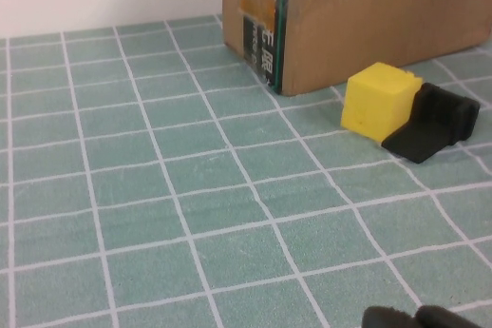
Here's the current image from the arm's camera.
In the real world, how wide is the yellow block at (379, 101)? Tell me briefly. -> About 4.5 cm, judging by the image.
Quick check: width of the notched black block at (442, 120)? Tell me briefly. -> Probably around 3.6 cm.
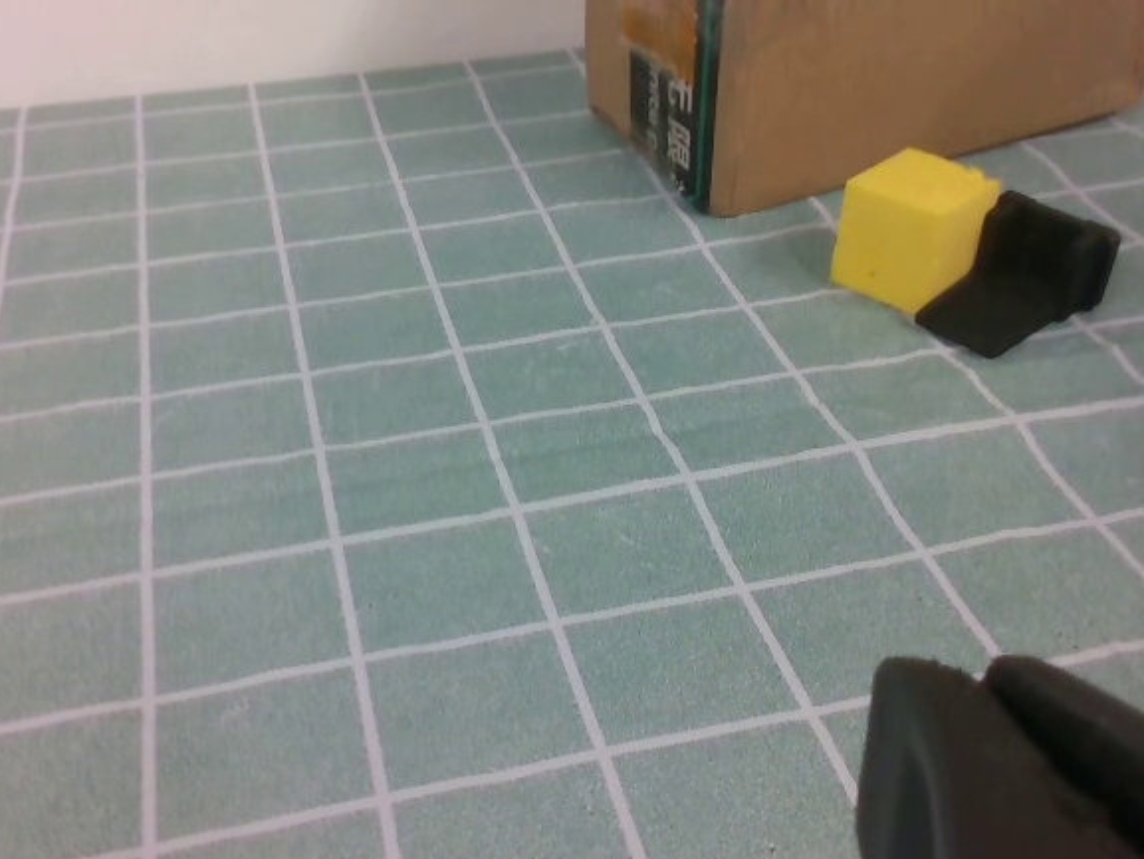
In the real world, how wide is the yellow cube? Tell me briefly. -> About 4.4 cm, judging by the image.
